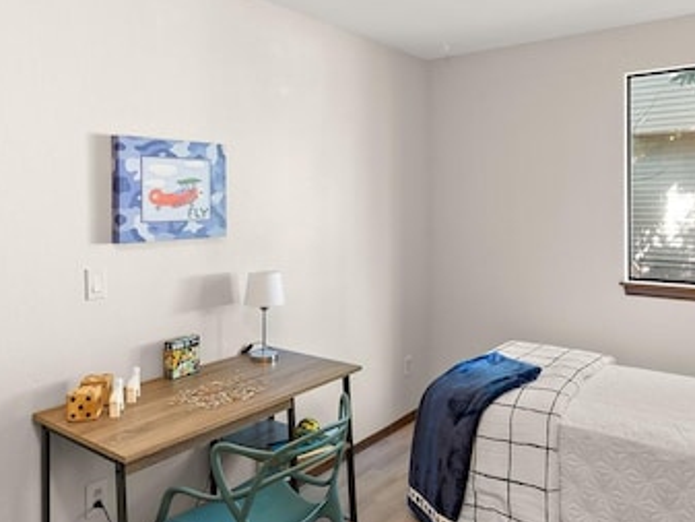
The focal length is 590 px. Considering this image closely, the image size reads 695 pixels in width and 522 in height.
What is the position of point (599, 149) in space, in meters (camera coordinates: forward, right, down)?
(3.38, 1.50, -0.67)

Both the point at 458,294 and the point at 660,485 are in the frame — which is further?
the point at 458,294

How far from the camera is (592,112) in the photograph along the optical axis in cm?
337

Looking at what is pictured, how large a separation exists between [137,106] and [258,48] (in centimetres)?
75

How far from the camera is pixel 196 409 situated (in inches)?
86.0

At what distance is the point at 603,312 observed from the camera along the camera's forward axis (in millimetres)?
3462

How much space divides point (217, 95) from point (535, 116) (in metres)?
2.02

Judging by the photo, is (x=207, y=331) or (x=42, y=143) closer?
(x=42, y=143)

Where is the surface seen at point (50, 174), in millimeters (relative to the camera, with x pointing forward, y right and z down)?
(2140, -1067, -322)

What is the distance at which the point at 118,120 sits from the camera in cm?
231

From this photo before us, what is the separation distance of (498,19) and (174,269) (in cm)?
214

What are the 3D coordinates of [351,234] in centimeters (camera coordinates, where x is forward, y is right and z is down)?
(352, 3, -17)

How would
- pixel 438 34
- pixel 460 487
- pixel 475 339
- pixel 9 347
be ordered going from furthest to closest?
pixel 475 339
pixel 438 34
pixel 460 487
pixel 9 347

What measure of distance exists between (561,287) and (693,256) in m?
0.75

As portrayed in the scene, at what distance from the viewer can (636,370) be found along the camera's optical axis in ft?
10.1

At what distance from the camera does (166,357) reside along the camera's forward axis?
250 centimetres

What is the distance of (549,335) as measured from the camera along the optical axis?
368cm

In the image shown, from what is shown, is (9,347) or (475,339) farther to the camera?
(475,339)

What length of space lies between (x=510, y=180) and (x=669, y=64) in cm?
112

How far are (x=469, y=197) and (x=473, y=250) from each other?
37 centimetres

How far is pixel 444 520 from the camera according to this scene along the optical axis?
2719 mm

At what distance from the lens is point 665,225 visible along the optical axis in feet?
10.9

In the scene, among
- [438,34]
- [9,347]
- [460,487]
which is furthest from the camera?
[438,34]
